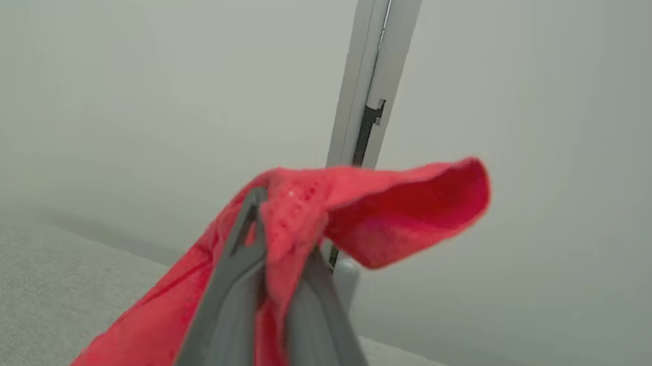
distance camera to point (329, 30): 46 cm.
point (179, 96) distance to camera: 54 cm.
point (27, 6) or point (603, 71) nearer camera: Point (603, 71).
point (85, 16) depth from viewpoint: 52 cm.
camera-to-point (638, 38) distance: 40 cm.
